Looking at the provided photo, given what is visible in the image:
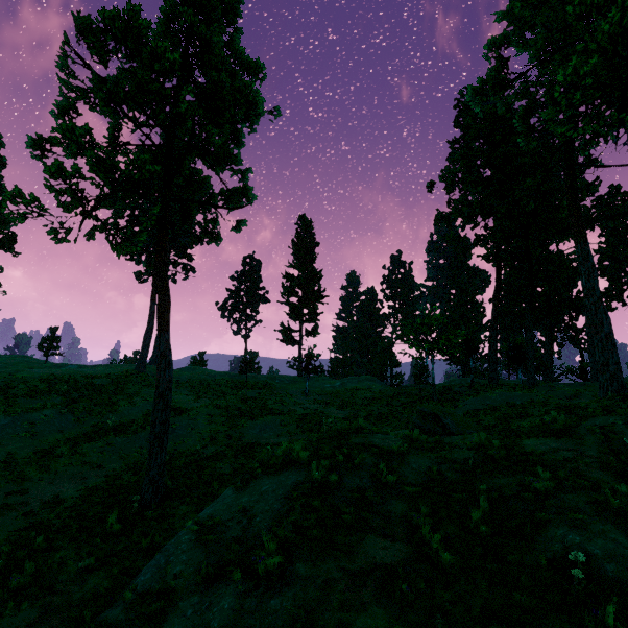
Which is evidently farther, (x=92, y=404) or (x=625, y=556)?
(x=92, y=404)

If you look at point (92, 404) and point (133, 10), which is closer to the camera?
point (133, 10)

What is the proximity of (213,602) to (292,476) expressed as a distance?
3275 mm

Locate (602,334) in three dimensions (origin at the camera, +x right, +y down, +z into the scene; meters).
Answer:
(15.78, 1.17, 17.88)

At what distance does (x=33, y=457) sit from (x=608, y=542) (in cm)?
2147

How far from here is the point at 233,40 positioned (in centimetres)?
1569

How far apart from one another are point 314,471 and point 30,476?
14.5m

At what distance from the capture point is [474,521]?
6.37m

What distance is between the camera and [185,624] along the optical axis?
513 centimetres

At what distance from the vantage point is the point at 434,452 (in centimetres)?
988

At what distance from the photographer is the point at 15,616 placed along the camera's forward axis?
22.2 ft

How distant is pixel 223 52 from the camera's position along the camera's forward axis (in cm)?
1465

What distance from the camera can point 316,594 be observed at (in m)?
4.81

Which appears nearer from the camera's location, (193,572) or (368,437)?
(193,572)

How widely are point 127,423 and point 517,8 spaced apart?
1069 inches

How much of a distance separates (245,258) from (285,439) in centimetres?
4586

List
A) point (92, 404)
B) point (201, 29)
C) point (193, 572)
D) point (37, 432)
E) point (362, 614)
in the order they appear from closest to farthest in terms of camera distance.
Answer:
point (362, 614)
point (193, 572)
point (201, 29)
point (37, 432)
point (92, 404)

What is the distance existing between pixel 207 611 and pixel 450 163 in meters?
43.4

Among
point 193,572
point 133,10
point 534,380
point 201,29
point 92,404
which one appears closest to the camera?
point 193,572

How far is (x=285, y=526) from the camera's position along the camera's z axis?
6.26 metres

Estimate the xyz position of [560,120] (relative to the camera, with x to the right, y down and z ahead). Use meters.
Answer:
(7.18, -5.59, 9.69)

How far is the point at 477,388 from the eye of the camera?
90.8 ft

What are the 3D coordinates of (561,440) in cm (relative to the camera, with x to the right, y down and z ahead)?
(762, 393, 1000)
